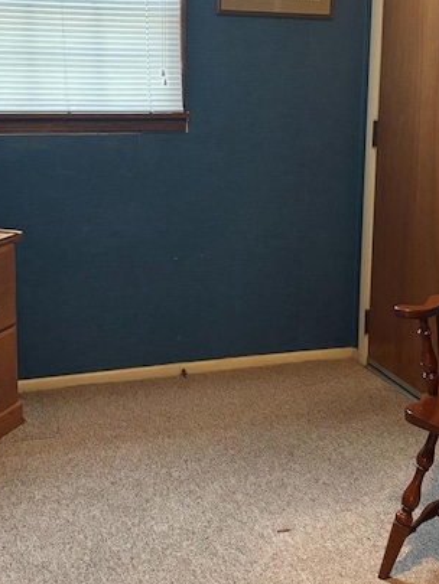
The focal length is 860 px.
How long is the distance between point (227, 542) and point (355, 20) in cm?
219

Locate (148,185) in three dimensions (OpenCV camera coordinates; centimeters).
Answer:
(-29, -43, 342)

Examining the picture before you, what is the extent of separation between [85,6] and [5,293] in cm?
112

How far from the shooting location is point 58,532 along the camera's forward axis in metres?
2.48

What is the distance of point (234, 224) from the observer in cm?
356

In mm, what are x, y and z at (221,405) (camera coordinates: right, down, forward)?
(9, 436, 3336)

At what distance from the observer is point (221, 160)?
3484mm

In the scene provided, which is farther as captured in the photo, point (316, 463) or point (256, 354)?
point (256, 354)

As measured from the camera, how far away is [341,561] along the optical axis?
2330mm

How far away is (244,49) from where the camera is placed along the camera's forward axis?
11.2 feet

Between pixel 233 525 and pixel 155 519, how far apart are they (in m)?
0.23

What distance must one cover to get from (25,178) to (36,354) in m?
0.71

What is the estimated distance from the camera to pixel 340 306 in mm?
3802

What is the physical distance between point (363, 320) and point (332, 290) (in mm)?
186

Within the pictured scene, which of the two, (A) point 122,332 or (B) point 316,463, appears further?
(A) point 122,332

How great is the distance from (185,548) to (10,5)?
2.01m

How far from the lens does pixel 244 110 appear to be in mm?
3460

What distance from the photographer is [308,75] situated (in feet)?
11.5

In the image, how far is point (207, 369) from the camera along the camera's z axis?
12.1 ft

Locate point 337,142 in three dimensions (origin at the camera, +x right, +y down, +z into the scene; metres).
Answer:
(0.50, -0.64, 3.61)
